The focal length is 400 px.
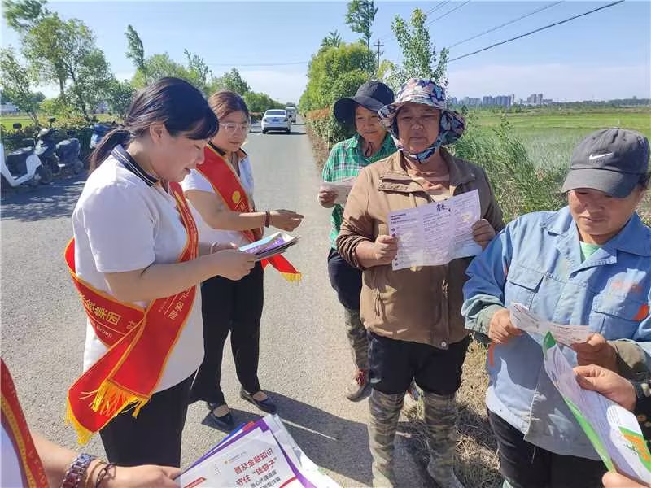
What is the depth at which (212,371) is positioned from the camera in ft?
8.34

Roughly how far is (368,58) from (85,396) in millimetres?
20188

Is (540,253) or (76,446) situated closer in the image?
(540,253)

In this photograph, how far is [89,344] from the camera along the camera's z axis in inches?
56.9

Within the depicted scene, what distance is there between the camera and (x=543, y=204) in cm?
338

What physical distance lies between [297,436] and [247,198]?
1513 mm

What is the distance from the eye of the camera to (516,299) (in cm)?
149

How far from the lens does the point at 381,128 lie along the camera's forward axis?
2645 millimetres

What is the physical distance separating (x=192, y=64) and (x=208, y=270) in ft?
175

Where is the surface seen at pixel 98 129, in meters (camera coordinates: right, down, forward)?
(-6.70, -3.37, 11.89)

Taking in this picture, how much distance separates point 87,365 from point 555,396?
1675mm

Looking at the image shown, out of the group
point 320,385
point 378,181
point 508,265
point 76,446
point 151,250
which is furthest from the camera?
point 320,385

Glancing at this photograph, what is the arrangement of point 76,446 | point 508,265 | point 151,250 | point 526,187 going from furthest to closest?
point 526,187, point 76,446, point 508,265, point 151,250

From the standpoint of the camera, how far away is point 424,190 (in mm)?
1815

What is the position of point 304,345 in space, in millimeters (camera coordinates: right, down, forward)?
(-179, 876, 3492)

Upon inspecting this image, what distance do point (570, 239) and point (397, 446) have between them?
1646 millimetres

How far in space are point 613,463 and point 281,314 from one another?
3200 mm

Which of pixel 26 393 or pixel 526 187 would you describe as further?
pixel 526 187

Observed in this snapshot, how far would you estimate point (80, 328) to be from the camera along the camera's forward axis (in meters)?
3.66

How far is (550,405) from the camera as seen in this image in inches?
56.8

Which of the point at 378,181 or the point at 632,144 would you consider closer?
the point at 632,144

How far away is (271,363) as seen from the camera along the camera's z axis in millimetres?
3232

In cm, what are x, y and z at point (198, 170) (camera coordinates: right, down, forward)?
(-69, -40, 218)
